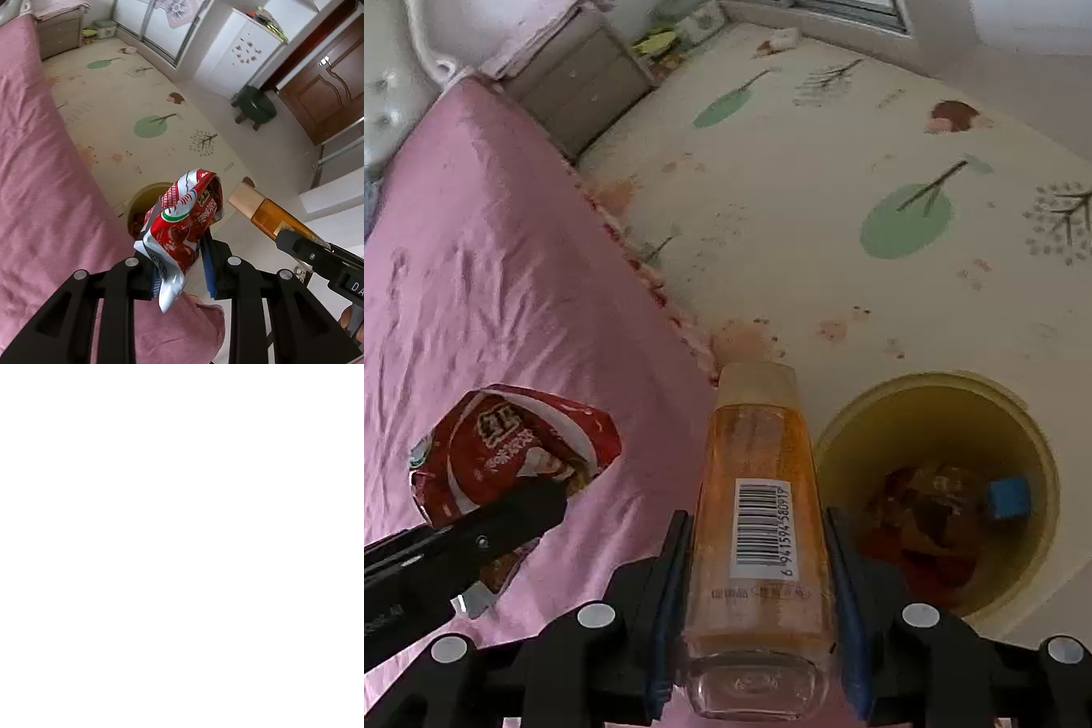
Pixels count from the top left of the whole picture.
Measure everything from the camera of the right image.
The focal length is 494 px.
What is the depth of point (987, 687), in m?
0.06
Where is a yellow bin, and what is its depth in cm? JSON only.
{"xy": [1021, 414], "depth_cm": 47.1}
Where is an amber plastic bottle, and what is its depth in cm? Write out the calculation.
Position in the image: (758, 502)
Edge pixels: (694, 540), (823, 540)
Span in the image = 823 - 694 = 129 px
Physical span: about 2.7 cm
Distance = focal length * physical span / span in the image = 494 * 2.7 / 129 = 10.3 cm
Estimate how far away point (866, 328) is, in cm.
87.1
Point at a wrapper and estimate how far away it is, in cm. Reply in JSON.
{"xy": [516, 448], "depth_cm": 15.9}
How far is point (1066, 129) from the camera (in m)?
0.81
